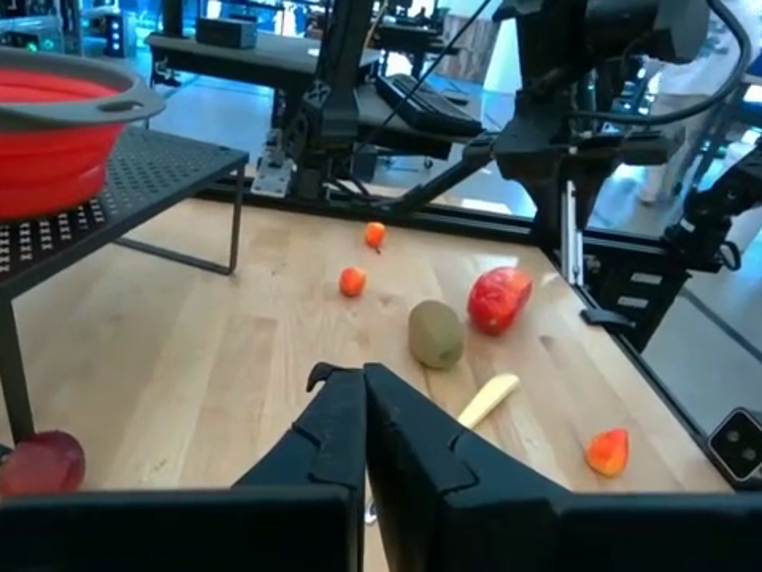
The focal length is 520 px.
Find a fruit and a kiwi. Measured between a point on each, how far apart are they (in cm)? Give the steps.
Fruit: pixel (496, 297), depth: about 53.1 cm
Kiwi: pixel (437, 336), depth: about 46.7 cm
Offset across the image: about 8.4 cm
Depth offset = 53.1 - 46.7 = 6.4 cm
Straight-line distance = sqrt(offset across the image^2 + depth offset^2) = sqrt(8.4^2 + 6.4^2) = 10.6 cm
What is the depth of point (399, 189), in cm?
90.3
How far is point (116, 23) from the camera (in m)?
4.726
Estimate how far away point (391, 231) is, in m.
0.756
